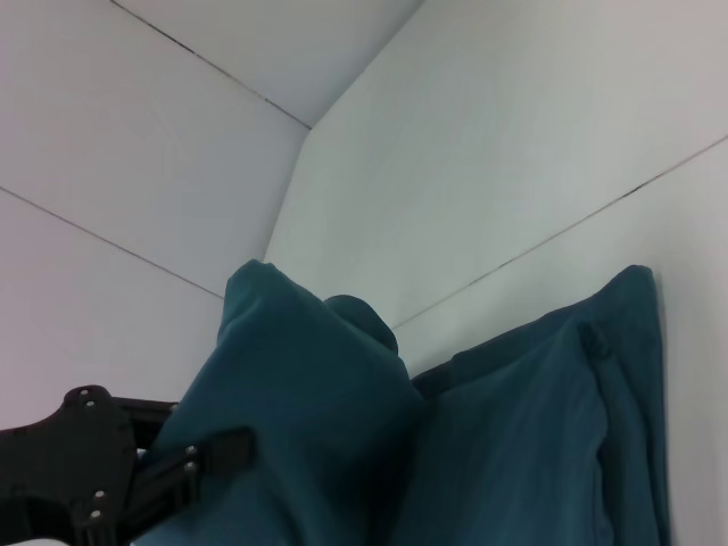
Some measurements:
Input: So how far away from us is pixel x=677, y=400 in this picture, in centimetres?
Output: Approximately 32.1 cm.
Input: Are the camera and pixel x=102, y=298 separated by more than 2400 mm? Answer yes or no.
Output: No.
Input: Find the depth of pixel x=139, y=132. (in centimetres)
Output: Approximately 108.9 cm.
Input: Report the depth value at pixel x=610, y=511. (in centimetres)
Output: Approximately 30.7 cm.
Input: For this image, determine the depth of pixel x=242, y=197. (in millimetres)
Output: Approximately 1163 mm.
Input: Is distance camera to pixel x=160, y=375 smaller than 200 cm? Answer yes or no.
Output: Yes.
